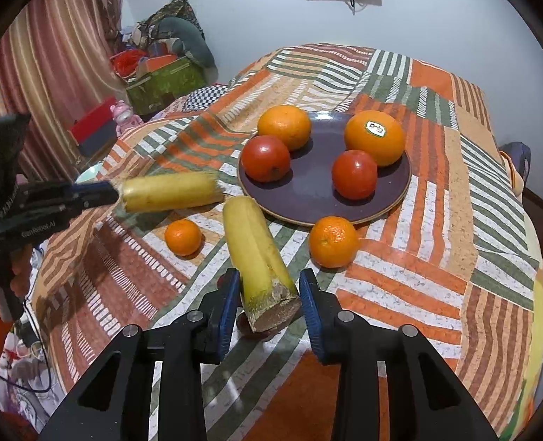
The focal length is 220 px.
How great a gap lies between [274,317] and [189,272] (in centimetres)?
9.5

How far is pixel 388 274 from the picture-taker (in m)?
0.145

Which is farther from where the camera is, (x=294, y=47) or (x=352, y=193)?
(x=294, y=47)

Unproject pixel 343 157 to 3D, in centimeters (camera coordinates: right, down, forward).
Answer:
(6.5, -5.7, 18.3)

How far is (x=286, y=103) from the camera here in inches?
13.82

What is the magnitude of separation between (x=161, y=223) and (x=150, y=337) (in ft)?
0.577

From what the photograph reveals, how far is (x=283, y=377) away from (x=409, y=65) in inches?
25.17

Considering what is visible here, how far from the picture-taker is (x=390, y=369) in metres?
0.060

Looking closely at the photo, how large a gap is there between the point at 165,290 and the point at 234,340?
7.5 centimetres

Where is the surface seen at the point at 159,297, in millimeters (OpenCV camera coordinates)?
(-94, 65, 158)

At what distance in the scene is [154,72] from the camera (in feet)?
3.180

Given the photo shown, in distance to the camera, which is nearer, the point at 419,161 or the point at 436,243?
the point at 436,243

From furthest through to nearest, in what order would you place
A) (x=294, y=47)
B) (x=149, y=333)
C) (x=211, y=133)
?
(x=294, y=47), (x=211, y=133), (x=149, y=333)

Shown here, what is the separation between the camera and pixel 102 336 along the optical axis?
0.125m

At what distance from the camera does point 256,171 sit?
8.18 inches

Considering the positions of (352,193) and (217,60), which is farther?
(217,60)

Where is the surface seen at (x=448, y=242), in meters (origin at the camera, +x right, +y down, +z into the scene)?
(0.155, 0.018, 0.142)

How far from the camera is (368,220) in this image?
0.168m

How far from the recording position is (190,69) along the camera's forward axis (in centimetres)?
118.1

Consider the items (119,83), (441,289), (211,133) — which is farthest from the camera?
(119,83)

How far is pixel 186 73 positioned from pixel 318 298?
1.631 metres

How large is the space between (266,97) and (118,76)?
1.554 m

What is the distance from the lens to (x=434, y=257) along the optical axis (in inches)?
5.44
